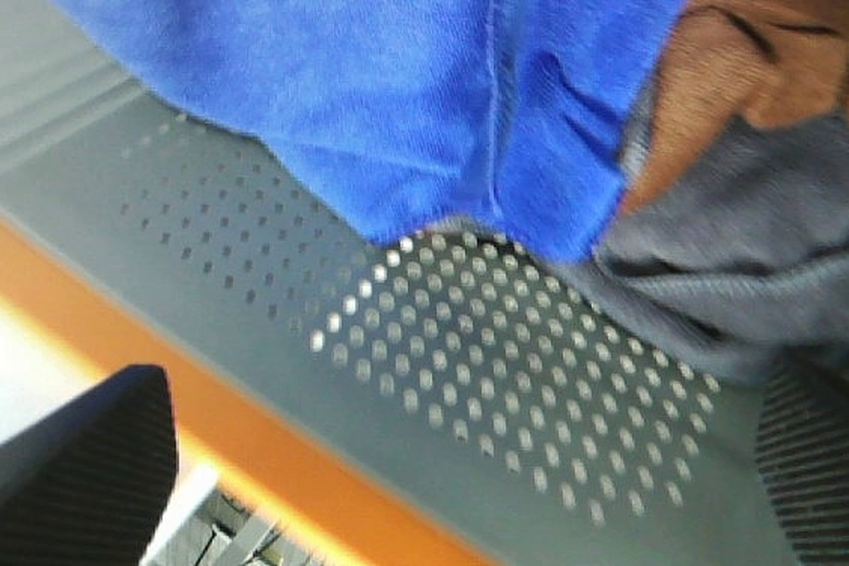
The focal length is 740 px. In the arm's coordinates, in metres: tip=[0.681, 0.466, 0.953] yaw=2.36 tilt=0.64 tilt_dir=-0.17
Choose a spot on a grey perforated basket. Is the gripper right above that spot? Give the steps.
Grey perforated basket: at (500, 357)
Going straight down, the gripper lands at: (744, 28)
Offset right in the picture: about -0.042 m
Offset up in the picture: about -0.122 m
Picture right, in the arm's axes = (cos(yaw), sin(yaw)) = (cos(2.36), sin(2.36)) = (-0.710, 0.704)
Picture up, in the arm's axes = (-sin(yaw), cos(yaw)) = (-0.704, -0.710)
Move = offset right * picture right + offset up * picture up = -0.042 * (-0.710, 0.704) + (-0.122) * (-0.704, -0.710) = (0.116, 0.057) m
Target = tip + move = (0.681, 0.466) + (0.116, 0.057) = (0.797, 0.523) m
Distance to move = sqrt(0.116^2 + 0.057^2) = 0.129 m
Lined up (within 0.02 m)? 0.129 >= 0.02, so no
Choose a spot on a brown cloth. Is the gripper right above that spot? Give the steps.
Brown cloth: at (801, 26)
Going straight down, the gripper lands at: (744, 28)
Offset right in the picture: about 0.015 m
Offset up in the picture: about 0.002 m
Picture right, in the arm's axes = (cos(yaw), sin(yaw)) = (cos(2.36), sin(2.36)) = (-0.710, 0.704)
Picture up, in the arm's axes = (-sin(yaw), cos(yaw)) = (-0.704, -0.710)
Move = offset right * picture right + offset up * picture up = 0.015 * (-0.710, 0.704) + 0.002 * (-0.704, -0.710) = (-0.012, 0.009) m
Target = tip + move = (0.681, 0.466) + (-0.012, 0.009) = (0.669, 0.475) m
Distance to move = sqrt((-0.012)^2 + 0.009^2) = 0.015 m
Lined up (within 0.02 m)? 0.015 < 0.02, so yes
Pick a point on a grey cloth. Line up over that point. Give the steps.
Grey cloth: at (769, 253)
Going straight down, the gripper lands at: (744, 28)
Offset right in the picture: about 0.032 m
Offset up in the picture: about -0.060 m
Picture right, in the arm's axes = (cos(yaw), sin(yaw)) = (cos(2.36), sin(2.36)) = (-0.710, 0.704)
Picture up, in the arm's axes = (-sin(yaw), cos(yaw)) = (-0.704, -0.710)
Move = offset right * picture right + offset up * picture up = 0.032 * (-0.710, 0.704) + (-0.060) * (-0.704, -0.710) = (0.020, 0.065) m
Target = tip + move = (0.681, 0.466) + (0.020, 0.065) = (0.701, 0.531) m
Distance to move = sqrt(0.020^2 + 0.065^2) = 0.068 m
Lined up already (within 0.02 m)? 0.068 >= 0.02, so no
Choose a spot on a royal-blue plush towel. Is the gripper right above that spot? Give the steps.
Royal-blue plush towel: at (395, 26)
Going straight down, the gripper lands at: (744, 28)
Offset right in the picture: about -0.111 m
Offset up in the picture: about -0.019 m
Picture right, in the arm's axes = (cos(yaw), sin(yaw)) = (cos(2.36), sin(2.36)) = (-0.710, 0.704)
Picture up, in the arm's axes = (-sin(yaw), cos(yaw)) = (-0.704, -0.710)
Move = offset right * picture right + offset up * picture up = -0.111 * (-0.710, 0.704) + (-0.019) * (-0.704, -0.710) = (0.092, -0.065) m
Target = tip + move = (0.681, 0.466) + (0.092, -0.065) = (0.773, 0.401) m
Distance to move = sqrt(0.092^2 + (-0.065)^2) = 0.113 m
Lined up (within 0.02 m)? 0.113 >= 0.02, so no
